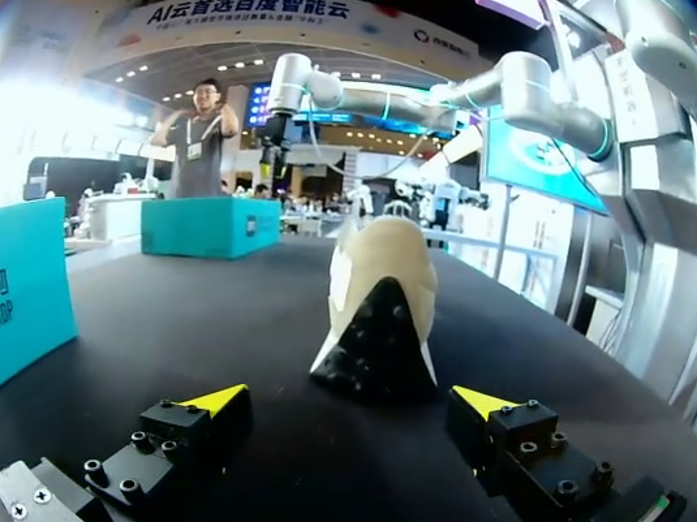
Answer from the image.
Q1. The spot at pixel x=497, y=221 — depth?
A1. About 288.4 cm.

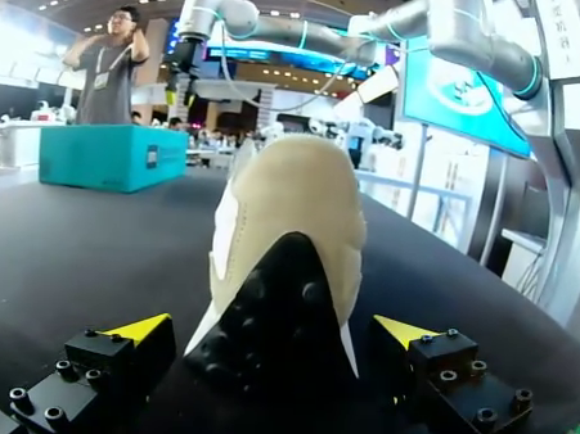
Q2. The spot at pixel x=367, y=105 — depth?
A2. About 638.1 cm.

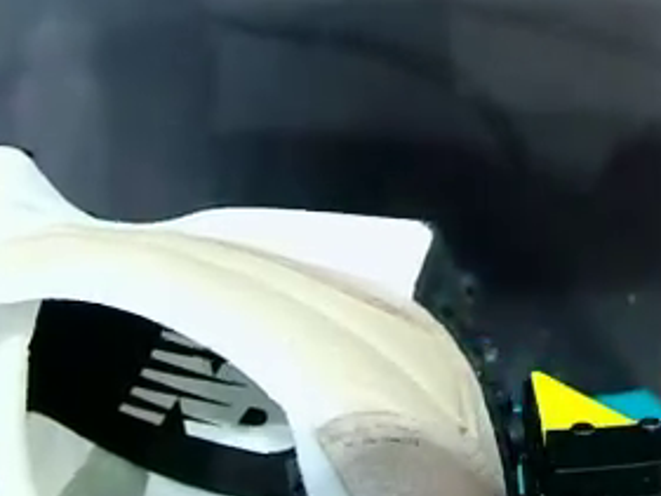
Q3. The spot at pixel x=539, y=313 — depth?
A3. About 37.8 cm.

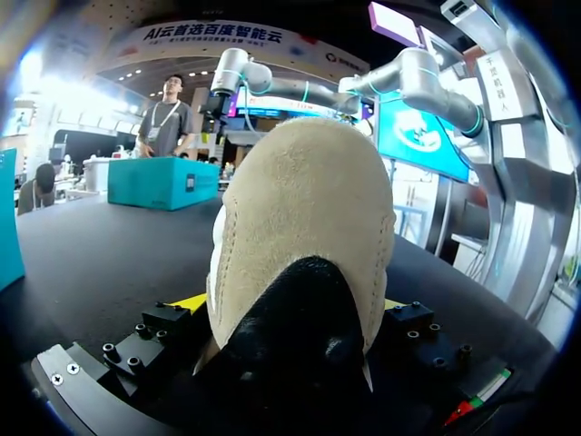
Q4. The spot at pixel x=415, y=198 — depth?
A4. About 307.9 cm.

